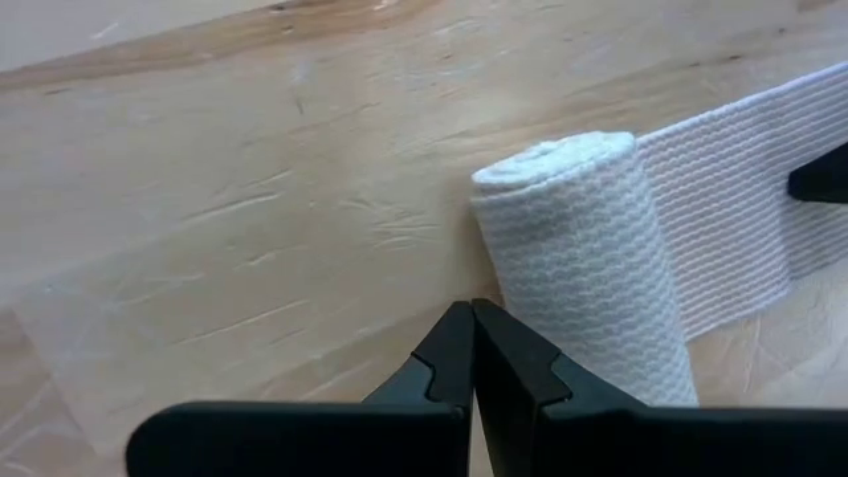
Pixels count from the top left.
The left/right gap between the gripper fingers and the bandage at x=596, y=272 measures 4 centimeters to the right.
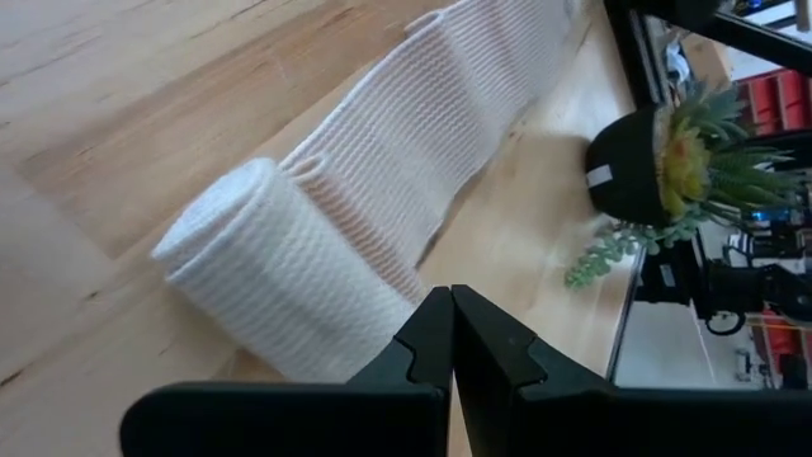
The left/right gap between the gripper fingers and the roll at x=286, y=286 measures 5 centimeters to the left.
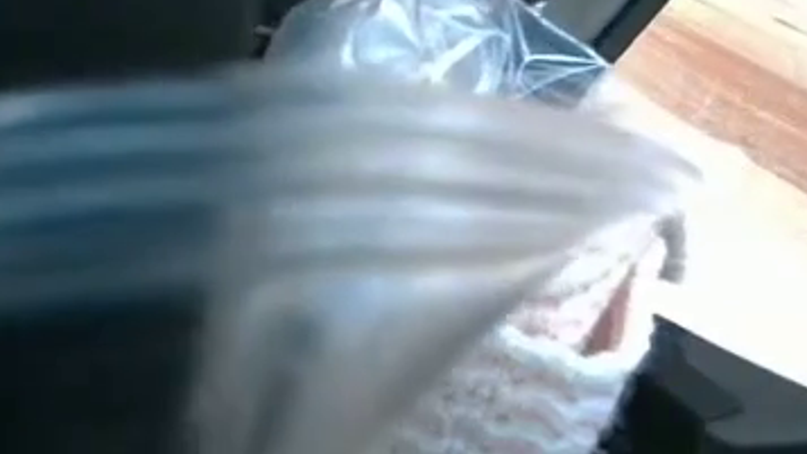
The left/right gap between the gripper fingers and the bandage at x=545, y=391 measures 1 centimeter to the right.
